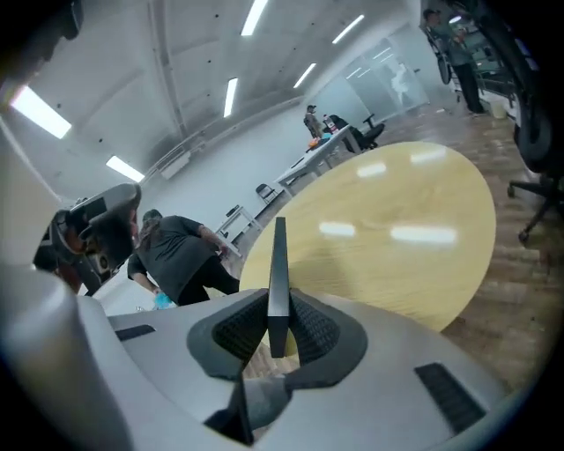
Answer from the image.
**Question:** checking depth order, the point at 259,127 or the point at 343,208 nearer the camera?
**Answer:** The point at 343,208.

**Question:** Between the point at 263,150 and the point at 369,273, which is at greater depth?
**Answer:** The point at 263,150.

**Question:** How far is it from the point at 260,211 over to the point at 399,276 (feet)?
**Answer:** About 15.2 feet.

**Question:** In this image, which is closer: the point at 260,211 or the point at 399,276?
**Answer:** The point at 399,276.

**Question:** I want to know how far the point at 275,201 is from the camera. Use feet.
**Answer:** About 15.3 feet.

